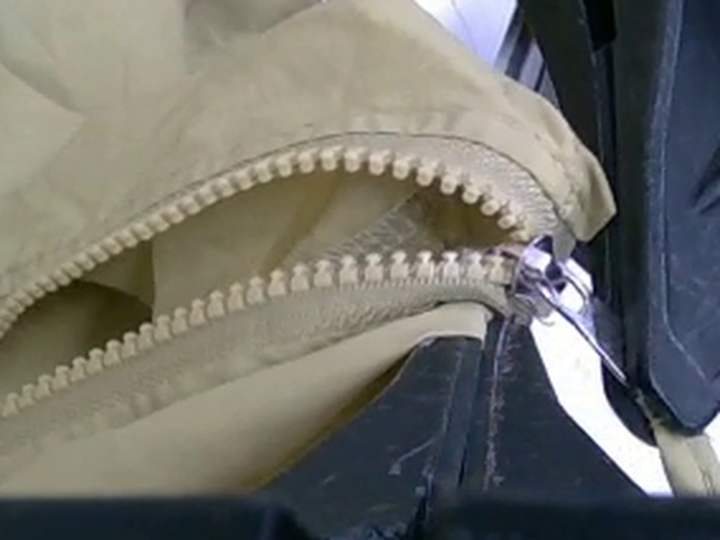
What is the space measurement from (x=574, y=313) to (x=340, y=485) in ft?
0.226

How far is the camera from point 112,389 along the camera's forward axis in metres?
0.155

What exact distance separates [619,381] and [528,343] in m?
0.024

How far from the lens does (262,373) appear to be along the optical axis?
0.140 meters

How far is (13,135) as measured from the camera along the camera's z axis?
251 mm

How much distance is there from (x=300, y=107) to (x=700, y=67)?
6.9cm

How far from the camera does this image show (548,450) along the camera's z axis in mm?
92

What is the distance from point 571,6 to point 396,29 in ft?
0.137

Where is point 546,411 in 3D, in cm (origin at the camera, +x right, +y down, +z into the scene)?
(1.9, 1.5, 10.3)

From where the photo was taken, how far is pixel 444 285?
138mm

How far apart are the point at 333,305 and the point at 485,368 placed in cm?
2.6

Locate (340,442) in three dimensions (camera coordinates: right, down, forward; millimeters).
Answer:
(-2, 17, 98)

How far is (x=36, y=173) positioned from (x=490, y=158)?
13.5 centimetres

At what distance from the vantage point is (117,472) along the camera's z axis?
0.478 feet

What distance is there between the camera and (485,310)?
0.458ft

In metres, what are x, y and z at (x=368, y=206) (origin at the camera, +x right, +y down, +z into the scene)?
(0.002, -0.010, 0.153)

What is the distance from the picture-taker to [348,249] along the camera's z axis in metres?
0.150

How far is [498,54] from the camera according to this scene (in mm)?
429
